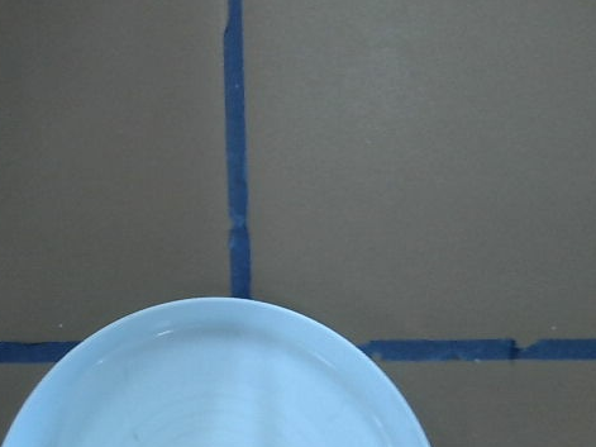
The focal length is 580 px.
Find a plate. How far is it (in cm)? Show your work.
Position in the image: (196, 405)
Endpoints: (7, 436), (423, 433)
Size in the image = sqrt((423 - 7)**2 + (436 - 433)**2) = 416 px
True size ~ 18.6 cm
Depth = focal length * true size / size in the image = 580 * 18.6 / 416 = 25.9 cm
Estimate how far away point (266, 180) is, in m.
0.293
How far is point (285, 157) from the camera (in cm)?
29.5
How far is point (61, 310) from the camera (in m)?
0.284
